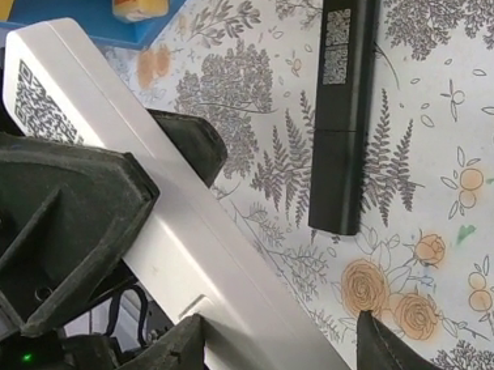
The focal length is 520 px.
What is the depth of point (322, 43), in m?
0.31
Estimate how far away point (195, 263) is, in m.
0.14
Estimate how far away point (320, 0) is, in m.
0.33
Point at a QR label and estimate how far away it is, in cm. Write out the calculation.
Pixel: (335, 68)
Endpoints: (335, 46), (335, 84)
Apparent size = 84 − 46 = 38 px
Real size ≈ 2.2 cm
Depth = focal length × real size / apparent size = 520 × 2.2 / 38 = 30.1 cm
